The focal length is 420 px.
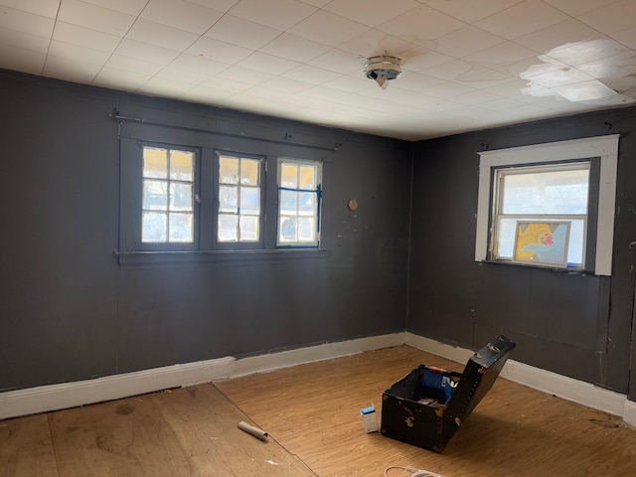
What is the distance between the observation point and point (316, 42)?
86.8 inches

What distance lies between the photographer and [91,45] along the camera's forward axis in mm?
2320

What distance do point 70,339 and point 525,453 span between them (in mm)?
3235

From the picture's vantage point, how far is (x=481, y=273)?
4266mm

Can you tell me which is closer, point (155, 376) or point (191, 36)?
point (191, 36)

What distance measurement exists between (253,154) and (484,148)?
2.28m

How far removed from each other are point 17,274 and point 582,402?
14.5 ft

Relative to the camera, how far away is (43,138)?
2.95 meters

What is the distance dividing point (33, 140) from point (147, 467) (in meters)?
2.27

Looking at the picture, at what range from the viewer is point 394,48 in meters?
2.25

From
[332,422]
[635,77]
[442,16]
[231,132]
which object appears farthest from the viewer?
[231,132]

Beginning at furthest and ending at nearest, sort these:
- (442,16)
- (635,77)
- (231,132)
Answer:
1. (231,132)
2. (635,77)
3. (442,16)

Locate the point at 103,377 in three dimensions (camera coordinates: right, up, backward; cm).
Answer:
(-163, -106, -322)

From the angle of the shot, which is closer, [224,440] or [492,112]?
[224,440]

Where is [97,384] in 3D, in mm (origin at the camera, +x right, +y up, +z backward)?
(-1664, -1100, -3193)

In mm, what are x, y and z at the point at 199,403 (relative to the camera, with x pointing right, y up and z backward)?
(-916, -1277, -3260)

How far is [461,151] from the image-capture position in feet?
14.6

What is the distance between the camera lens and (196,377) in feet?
11.9

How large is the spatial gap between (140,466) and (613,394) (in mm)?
3448

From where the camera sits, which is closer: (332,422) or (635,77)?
(635,77)

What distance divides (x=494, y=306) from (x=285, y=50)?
10.3 feet

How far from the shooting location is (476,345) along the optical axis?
14.1 feet

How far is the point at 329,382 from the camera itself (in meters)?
3.82
